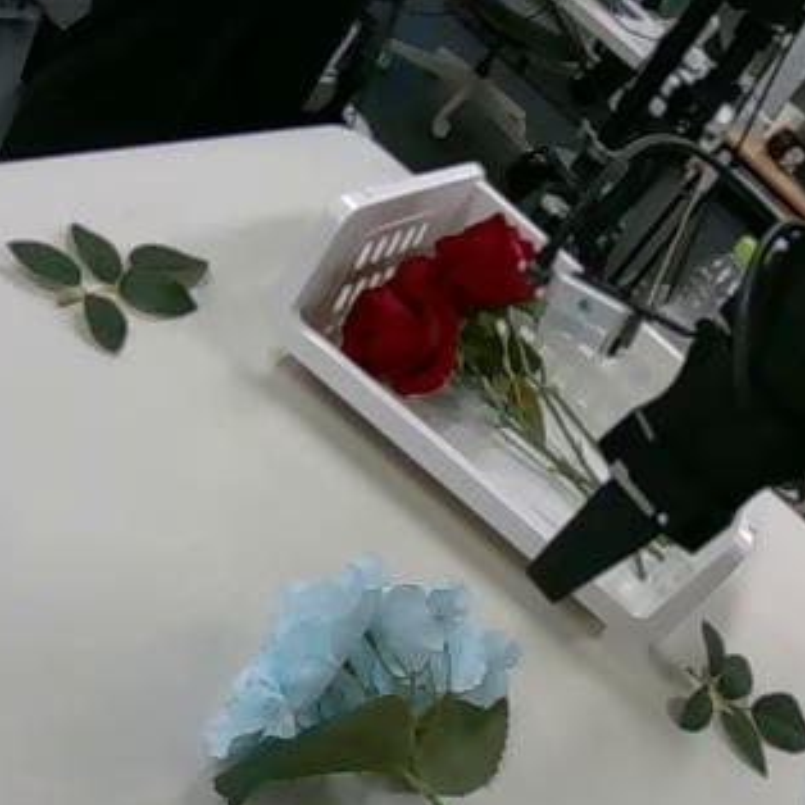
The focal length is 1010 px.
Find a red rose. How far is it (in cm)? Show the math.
Pixel: (493, 260)
Opposite edges: (469, 228), (504, 305)
Size in the image = sqrt((504 - 469)^2 + (305 - 228)^2) = 85 px
Physical size: about 6.3 cm
Depth = focal length * physical size / size in the image = 1010 * 6.3 / 85 = 74.9 cm
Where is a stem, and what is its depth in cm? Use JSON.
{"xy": [416, 783], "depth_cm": 51.2}
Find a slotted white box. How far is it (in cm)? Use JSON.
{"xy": [355, 242], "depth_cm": 71.0}
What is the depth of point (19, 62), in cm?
222.9
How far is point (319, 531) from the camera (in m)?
0.621
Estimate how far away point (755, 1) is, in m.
0.999
